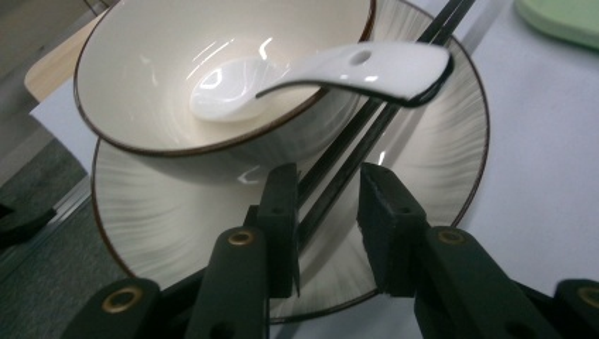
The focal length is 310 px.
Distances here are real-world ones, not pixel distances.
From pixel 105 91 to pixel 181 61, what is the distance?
42mm

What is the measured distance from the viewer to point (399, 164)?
0.463 ft

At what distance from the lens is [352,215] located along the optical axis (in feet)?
0.448

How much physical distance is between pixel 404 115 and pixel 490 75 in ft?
0.186

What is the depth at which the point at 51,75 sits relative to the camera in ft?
0.934

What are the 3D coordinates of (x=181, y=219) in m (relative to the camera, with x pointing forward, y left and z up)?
(0.148, 0.057, -0.025)

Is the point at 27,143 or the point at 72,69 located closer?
the point at 72,69

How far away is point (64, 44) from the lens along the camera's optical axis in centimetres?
31.2

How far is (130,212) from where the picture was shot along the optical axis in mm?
142

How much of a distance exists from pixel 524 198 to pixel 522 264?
2.9 cm

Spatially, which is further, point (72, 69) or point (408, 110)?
point (72, 69)

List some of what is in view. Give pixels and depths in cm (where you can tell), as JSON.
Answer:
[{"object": "black chopsticks", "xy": [356, 151]}, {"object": "plate", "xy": [437, 170], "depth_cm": 12.9}]

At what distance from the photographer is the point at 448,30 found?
0.463 feet

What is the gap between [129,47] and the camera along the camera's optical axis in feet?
0.436

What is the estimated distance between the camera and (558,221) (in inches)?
4.90

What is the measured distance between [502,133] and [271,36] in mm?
121

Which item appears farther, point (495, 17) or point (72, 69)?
point (72, 69)

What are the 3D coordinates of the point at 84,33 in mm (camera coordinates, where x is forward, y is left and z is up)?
(315, 222, 141)
